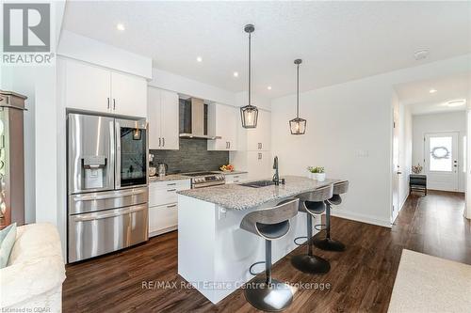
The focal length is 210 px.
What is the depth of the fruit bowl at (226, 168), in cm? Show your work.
Opposite edges: (219, 168), (233, 168)
Physical size ≈ 34.0 cm
Size in the image = 233 - 219 = 14 px
Depth = focal length * physical size / size in the image = 210 * 34.0 / 14 = 510.0 cm
